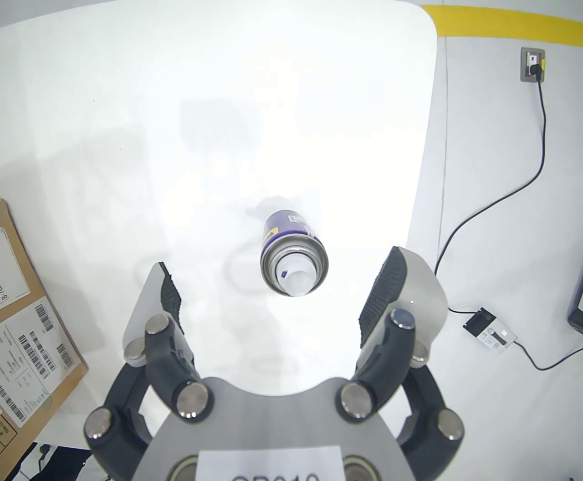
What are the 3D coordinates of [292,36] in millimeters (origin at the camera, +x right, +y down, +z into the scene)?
(7, -165, 169)

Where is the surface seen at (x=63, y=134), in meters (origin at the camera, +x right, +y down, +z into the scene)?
(-0.198, -0.095, 0.184)

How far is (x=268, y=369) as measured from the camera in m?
0.292

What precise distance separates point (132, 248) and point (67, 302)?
0.376ft

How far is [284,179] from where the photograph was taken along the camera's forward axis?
0.680ft

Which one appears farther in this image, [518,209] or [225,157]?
[518,209]

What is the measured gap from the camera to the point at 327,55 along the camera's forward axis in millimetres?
175

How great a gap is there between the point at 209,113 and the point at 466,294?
1.149m

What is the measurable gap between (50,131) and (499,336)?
1494 millimetres

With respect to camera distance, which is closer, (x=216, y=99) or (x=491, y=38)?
(x=216, y=99)

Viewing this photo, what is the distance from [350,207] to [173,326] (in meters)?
0.186

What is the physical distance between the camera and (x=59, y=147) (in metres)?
0.188

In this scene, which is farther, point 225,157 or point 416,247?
point 416,247

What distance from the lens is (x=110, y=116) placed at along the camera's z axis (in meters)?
0.182

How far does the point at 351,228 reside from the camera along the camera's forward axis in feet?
0.742

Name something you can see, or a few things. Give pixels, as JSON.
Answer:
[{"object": "black cable", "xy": [543, 155]}, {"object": "socket", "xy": [531, 60]}, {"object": "spray can", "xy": [287, 229]}]

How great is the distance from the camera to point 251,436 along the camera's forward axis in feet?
0.169

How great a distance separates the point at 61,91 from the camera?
0.172 metres
